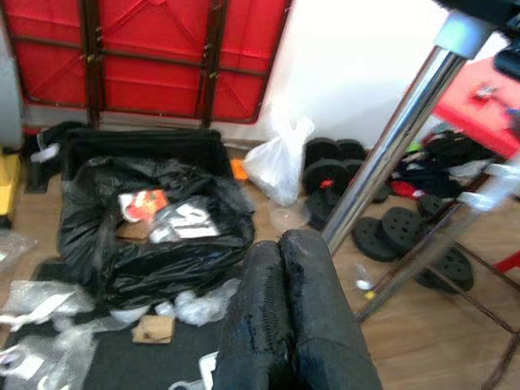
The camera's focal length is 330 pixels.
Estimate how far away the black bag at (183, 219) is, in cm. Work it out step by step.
Real span ≈ 46.9 cm
Endpoints: (61, 219), (251, 219)
Apparent span = 251 - 61 = 190 px
Distance = focal length · real span / apparent span = 330 · 46.9 / 190 = 81.5 cm
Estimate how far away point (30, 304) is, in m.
0.785
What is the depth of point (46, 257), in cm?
88.8
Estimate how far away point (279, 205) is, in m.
1.270
